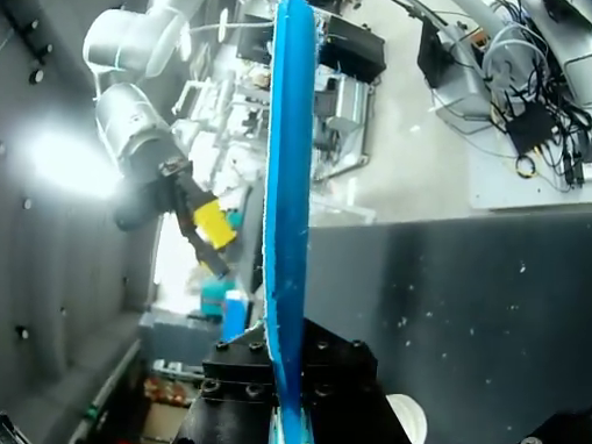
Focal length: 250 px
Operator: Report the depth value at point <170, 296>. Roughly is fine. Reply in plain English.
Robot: Along the camera's viewing axis, point <170, 296> is 211 inches out.
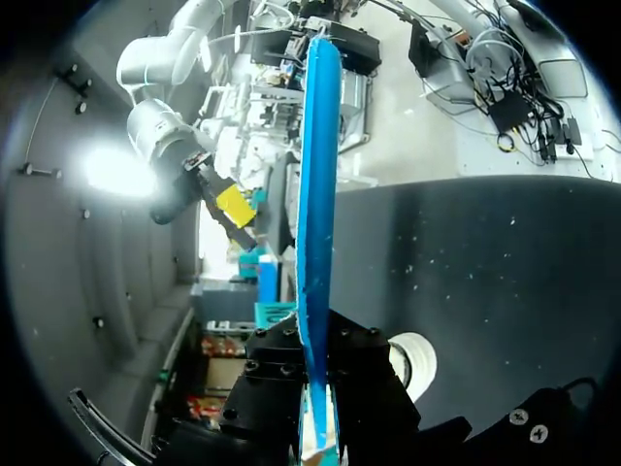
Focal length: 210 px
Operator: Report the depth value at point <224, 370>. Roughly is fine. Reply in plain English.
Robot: Along the camera's viewing axis, point <224, 370> is 121 inches out.
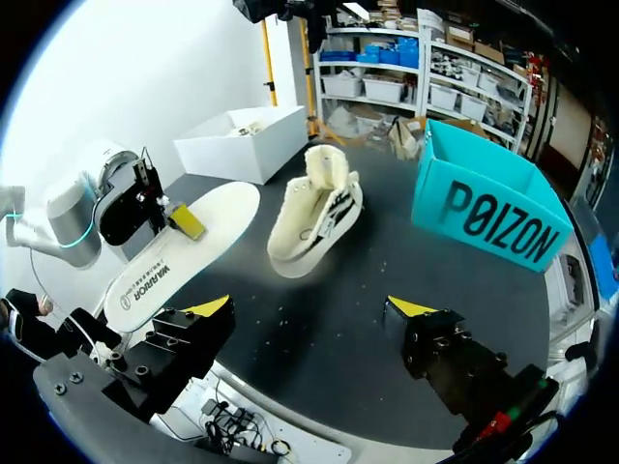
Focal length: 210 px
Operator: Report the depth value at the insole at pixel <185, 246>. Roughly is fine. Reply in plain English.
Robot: Along the camera's viewing axis, the insole at pixel <185, 246> is 7 inches out.
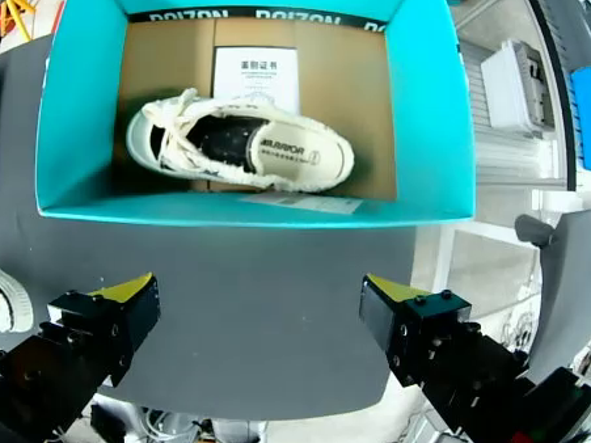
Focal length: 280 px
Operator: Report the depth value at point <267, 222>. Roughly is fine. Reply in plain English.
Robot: Along the camera's viewing axis, point <267, 222> is 8 inches out.
